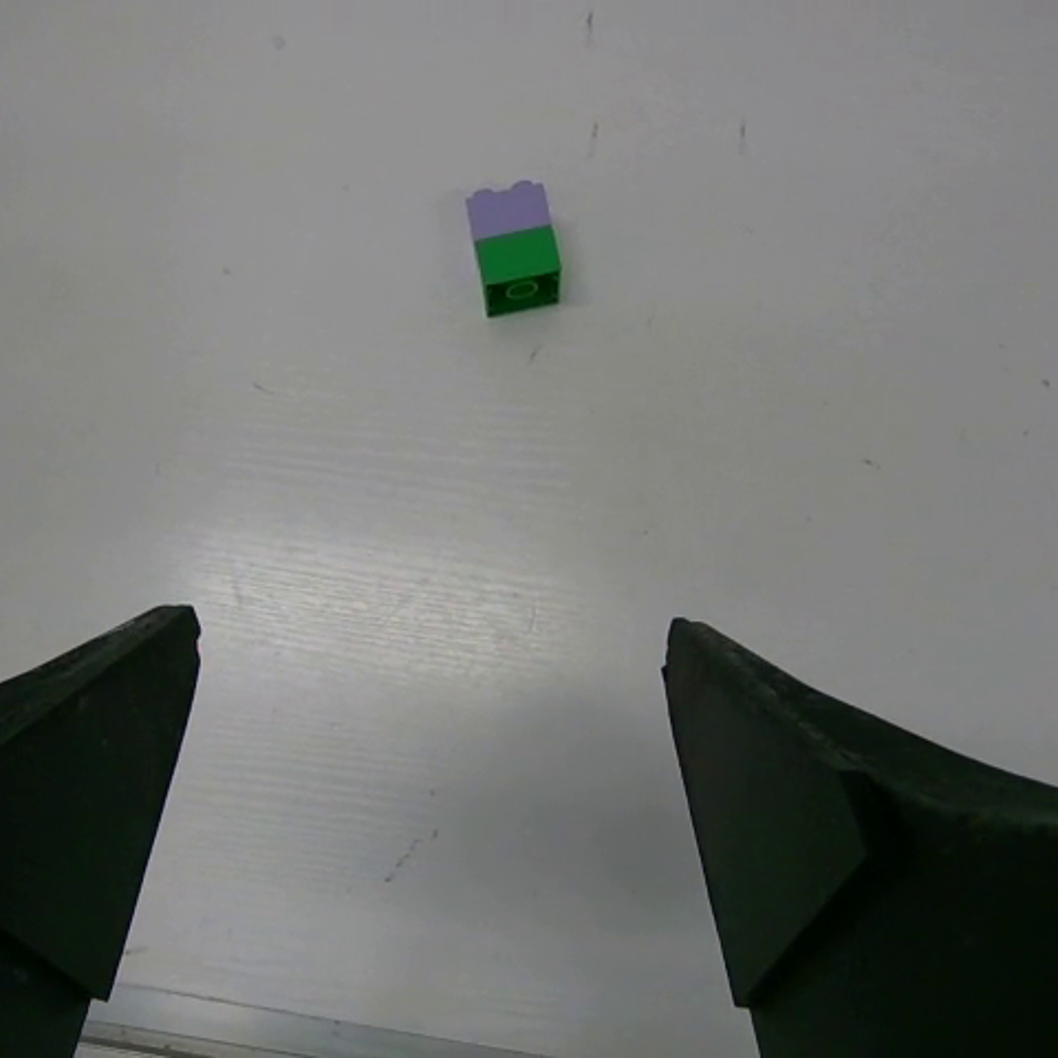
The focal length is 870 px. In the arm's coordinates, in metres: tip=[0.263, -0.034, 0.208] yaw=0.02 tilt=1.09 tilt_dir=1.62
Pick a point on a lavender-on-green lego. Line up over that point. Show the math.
Lavender-on-green lego: pixel (512, 210)
Spot straight below the gripper: (475, 681)
Offset right in the image: about 0.017 m
Offset up in the image: about 0.183 m
Image right, in the arm's axes = (cos(yaw), sin(yaw)) = (cos(0.02), sin(0.02)) = (1.000, 0.020)
Image up, in the arm's axes = (-sin(yaw), cos(yaw)) = (-0.020, 1.000)
Move = offset right * image right + offset up * image up = 0.017 * (1.000, 0.020) + 0.183 * (-0.020, 1.000) = (0.013, 0.183) m
New position = tip + move = (0.263, -0.034) + (0.013, 0.183) = (0.276, 0.149) m
Distance to move = sqrt(0.013^2 + 0.183^2) = 0.183 m
Lined up before the move (within 0.02 m)? 0.183 >= 0.02, so no
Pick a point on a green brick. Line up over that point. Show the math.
Green brick: pixel (521, 265)
Spot straight below the gripper: (475, 681)
Offset right in the image: about 0.020 m
Offset up in the image: about 0.159 m
Image right, in the arm's axes = (cos(yaw), sin(yaw)) = (cos(0.02), sin(0.02)) = (1.000, 0.020)
Image up, in the arm's axes = (-sin(yaw), cos(yaw)) = (-0.020, 1.000)
Move = offset right * image right + offset up * image up = 0.020 * (1.000, 0.020) + 0.159 * (-0.020, 1.000) = (0.017, 0.159) m
New position = tip + move = (0.263, -0.034) + (0.017, 0.159) = (0.280, 0.125) m
Distance to move = sqrt(0.017^2 + 0.159^2) = 0.160 m
Lined up before the move (within 0.02 m)? 0.160 >= 0.02, so no
